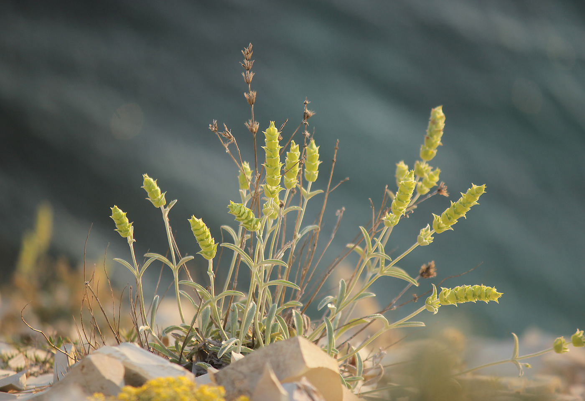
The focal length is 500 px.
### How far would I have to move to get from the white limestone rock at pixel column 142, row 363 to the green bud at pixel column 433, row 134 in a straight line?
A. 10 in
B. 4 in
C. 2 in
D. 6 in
A

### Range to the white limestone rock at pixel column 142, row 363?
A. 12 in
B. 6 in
A

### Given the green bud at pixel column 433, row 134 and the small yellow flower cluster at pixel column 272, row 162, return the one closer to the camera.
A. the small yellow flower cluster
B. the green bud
A

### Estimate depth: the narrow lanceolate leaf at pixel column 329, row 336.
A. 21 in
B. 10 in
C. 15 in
C

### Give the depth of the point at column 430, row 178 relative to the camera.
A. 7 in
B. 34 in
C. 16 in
C

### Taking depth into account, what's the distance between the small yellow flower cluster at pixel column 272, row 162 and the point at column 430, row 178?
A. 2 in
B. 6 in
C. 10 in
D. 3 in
B

